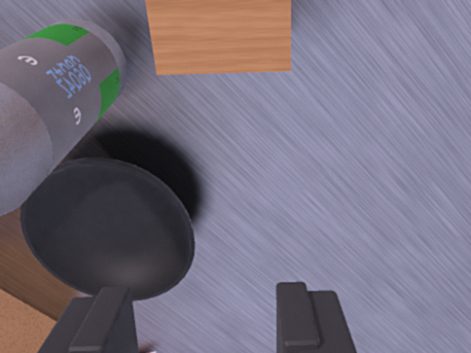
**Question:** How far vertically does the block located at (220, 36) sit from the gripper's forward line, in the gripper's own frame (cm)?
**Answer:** 5.8 up

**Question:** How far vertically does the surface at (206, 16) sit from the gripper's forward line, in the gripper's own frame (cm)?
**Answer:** 6.7 up

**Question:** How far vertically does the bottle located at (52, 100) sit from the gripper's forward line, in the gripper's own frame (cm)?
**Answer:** 3.2 up

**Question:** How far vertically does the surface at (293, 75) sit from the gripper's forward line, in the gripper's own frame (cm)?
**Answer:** 3.5 up

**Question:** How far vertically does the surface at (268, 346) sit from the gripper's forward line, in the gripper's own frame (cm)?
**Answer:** 20.6 down

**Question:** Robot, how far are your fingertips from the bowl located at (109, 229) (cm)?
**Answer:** 26.7

